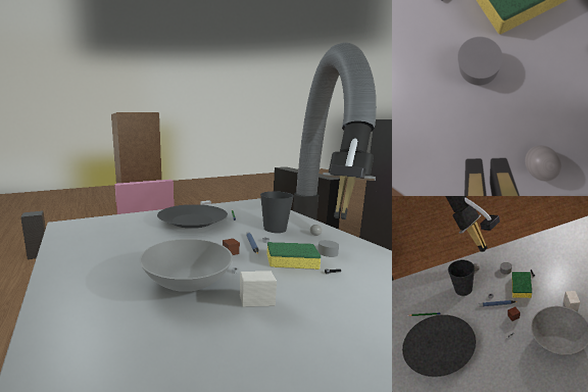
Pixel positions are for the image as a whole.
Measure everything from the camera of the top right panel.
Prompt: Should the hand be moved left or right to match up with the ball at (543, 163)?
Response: Right.

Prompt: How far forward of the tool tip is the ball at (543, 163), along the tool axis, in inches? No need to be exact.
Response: Roughly 1 inch.

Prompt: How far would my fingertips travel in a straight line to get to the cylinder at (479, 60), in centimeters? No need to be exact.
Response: Roughly 10 centimeters.

